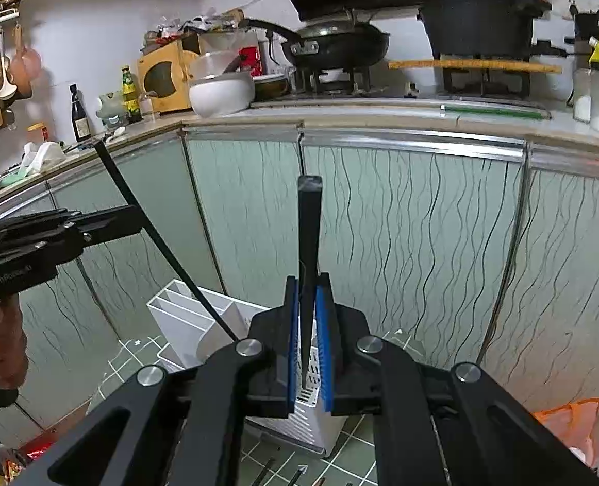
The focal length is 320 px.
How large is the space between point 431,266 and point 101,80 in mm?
1418

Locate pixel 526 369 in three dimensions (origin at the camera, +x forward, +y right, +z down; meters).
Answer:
(0.532, 0.499, 0.298)

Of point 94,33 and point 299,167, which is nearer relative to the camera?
point 299,167

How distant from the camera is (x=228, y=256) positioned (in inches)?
41.21

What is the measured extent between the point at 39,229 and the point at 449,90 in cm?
83.5

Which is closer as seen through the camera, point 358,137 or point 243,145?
point 358,137

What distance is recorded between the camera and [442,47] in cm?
57.7

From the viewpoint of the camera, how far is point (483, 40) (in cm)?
48.2

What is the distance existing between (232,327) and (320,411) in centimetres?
14.1

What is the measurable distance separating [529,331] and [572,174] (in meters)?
0.326

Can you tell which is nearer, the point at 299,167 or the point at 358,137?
the point at 358,137

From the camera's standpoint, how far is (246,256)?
38.55 inches

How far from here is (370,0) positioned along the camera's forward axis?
826 millimetres

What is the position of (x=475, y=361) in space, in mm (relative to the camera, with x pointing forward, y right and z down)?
(622, 405, 288)

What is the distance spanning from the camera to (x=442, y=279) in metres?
0.592

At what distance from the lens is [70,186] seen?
655 mm

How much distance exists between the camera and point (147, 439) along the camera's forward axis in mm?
51
